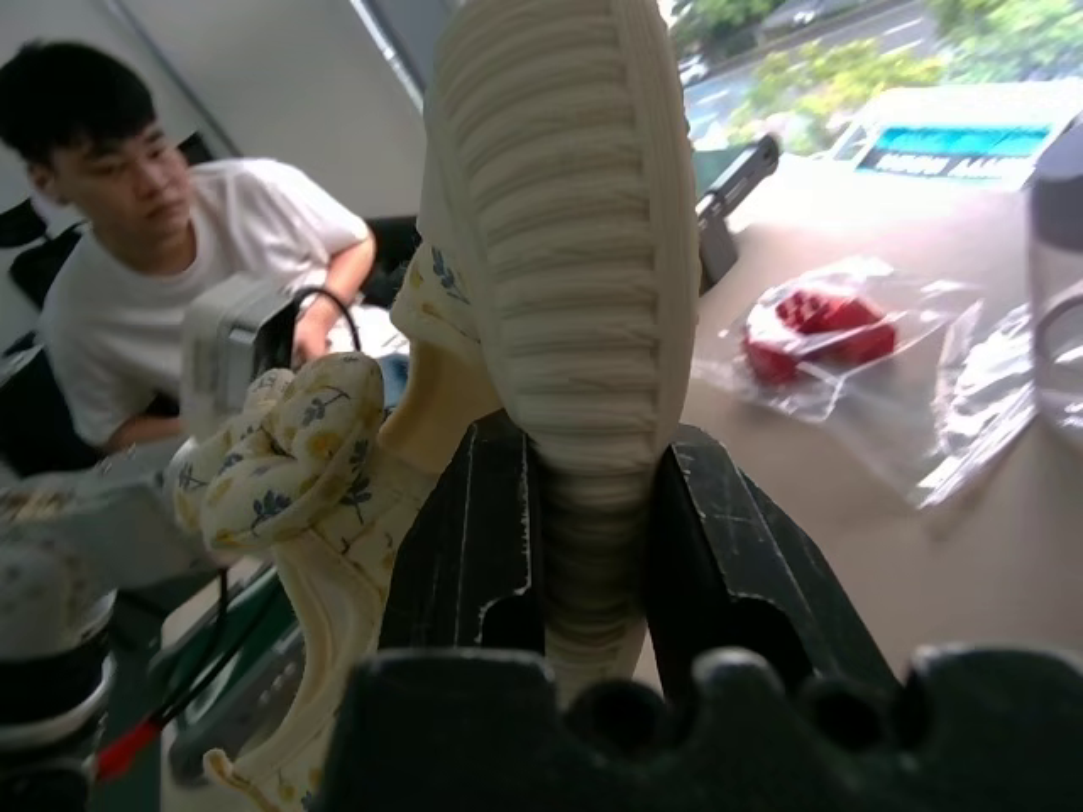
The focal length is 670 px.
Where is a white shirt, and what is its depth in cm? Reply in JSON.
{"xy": [264, 220], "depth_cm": 96.1}
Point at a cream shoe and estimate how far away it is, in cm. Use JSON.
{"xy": [547, 303], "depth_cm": 7.2}
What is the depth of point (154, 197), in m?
0.865
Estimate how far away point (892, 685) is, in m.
0.064
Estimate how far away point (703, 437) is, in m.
0.079
